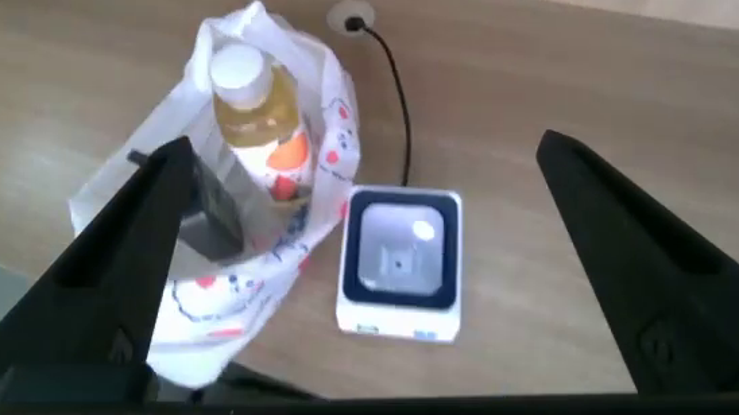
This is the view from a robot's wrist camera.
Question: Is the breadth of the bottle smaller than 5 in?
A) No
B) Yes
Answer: B) Yes

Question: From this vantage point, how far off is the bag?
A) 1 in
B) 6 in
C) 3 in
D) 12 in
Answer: D) 12 in

